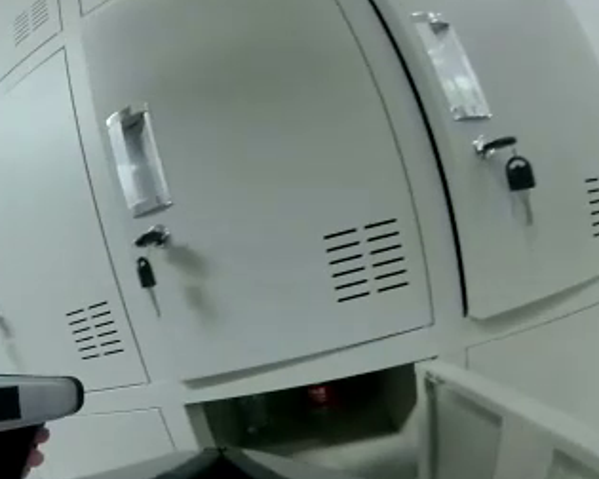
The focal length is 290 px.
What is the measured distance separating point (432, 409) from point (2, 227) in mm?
535

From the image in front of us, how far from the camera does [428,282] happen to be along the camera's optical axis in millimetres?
253

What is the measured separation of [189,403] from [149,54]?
371 mm

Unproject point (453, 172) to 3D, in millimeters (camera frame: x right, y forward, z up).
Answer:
(137, 259, 62)

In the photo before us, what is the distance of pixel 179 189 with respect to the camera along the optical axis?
0.252m

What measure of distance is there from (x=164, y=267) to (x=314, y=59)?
23.3cm

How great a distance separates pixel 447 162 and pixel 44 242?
41.1 centimetres

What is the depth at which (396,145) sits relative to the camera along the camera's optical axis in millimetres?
255

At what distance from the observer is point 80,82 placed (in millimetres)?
251

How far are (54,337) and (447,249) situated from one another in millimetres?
419

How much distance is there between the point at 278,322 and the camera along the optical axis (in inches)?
9.84

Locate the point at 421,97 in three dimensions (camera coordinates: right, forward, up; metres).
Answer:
(0.111, 0.259, 0.128)

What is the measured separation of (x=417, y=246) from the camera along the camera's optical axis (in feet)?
0.829

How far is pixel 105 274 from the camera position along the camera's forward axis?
0.799 ft

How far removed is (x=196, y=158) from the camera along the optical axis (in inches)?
9.98

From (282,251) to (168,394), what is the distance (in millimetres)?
189

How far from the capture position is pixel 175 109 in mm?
254

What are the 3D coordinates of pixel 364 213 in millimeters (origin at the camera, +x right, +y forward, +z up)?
(54, 250, 22)
